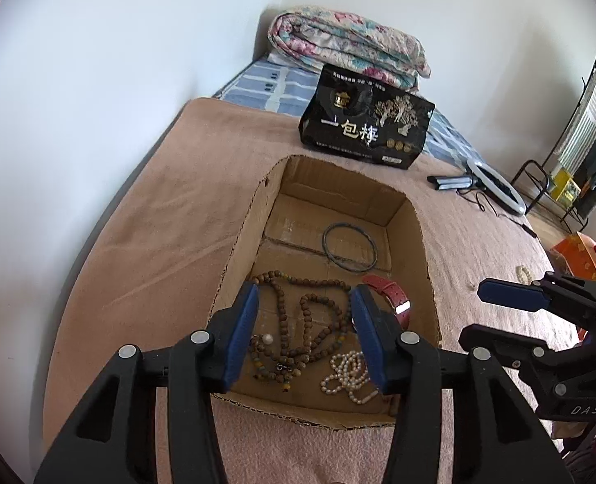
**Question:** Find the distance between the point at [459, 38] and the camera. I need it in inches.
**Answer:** Somewhere near 37.5 in.

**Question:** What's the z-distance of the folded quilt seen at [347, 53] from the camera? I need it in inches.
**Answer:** 32.9 in or so.

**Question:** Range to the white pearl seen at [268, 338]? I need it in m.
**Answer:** I'd estimate 0.200 m.

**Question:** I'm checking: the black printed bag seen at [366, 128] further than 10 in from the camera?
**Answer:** Yep.

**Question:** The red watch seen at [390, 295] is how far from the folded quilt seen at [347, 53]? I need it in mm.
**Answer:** 1064 mm or so.

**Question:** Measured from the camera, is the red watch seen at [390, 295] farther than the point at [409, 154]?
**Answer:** Nope.

